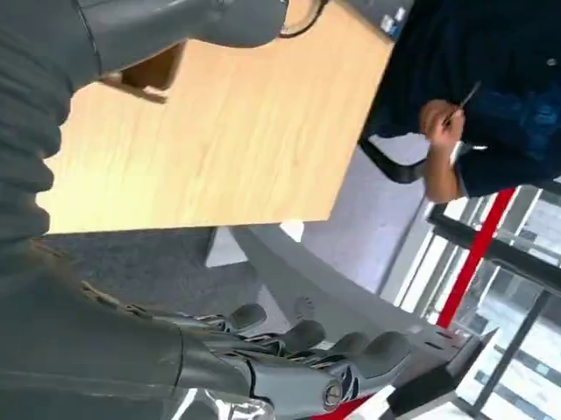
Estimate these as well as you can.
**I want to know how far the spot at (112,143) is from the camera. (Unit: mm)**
341

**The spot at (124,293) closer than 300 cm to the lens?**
Yes.

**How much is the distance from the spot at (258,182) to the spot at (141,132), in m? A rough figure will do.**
0.17

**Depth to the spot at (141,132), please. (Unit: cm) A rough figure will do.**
36

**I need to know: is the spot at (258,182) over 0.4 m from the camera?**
Yes.

